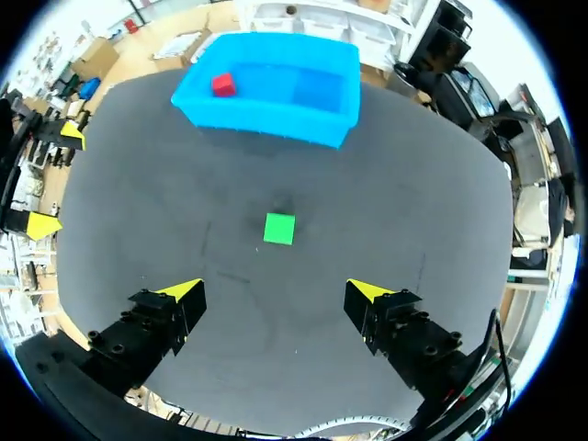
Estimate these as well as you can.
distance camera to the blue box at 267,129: 0.232 m
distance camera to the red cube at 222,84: 0.227 m
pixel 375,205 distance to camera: 0.227 m
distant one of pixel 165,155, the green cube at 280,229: pixel 165,155
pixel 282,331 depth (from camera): 0.211 m
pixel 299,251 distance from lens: 0.223 m
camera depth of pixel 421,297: 0.207 m
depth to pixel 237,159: 0.241 m
